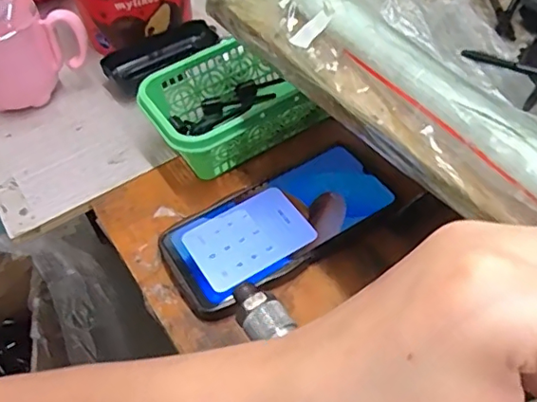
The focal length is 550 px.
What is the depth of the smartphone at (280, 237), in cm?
39.4
